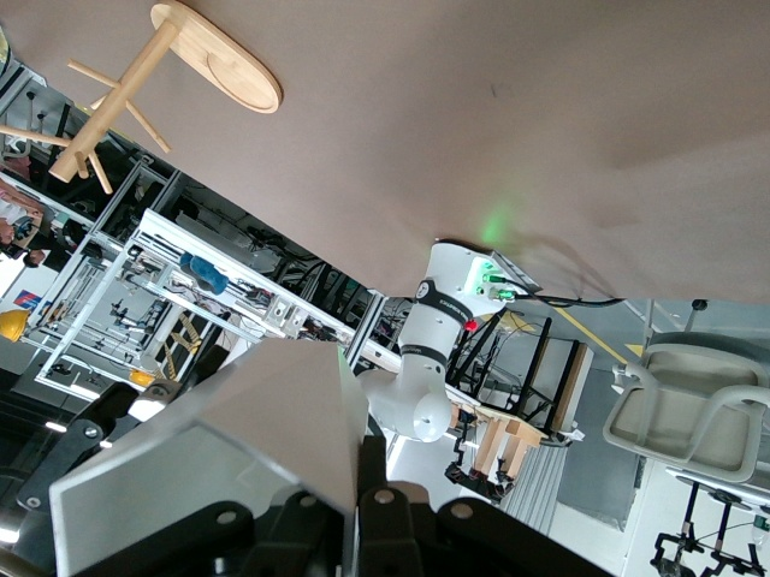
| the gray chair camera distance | 156.2 cm. |
